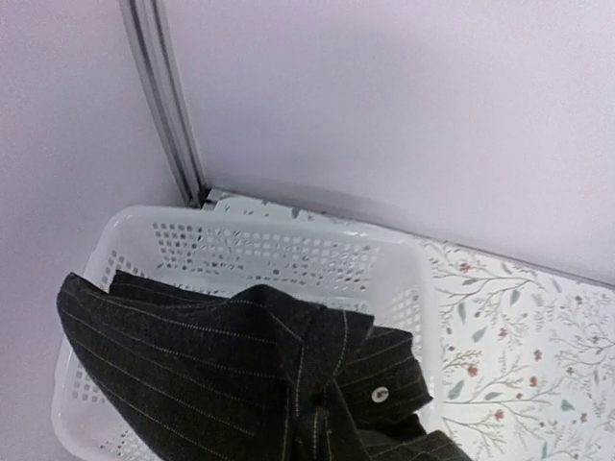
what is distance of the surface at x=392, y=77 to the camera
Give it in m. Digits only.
0.28
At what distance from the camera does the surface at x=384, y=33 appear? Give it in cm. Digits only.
24
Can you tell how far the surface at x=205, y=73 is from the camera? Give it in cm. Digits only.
32
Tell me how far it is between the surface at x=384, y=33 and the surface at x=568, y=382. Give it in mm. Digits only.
516
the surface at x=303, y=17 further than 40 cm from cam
No
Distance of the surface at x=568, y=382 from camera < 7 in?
No
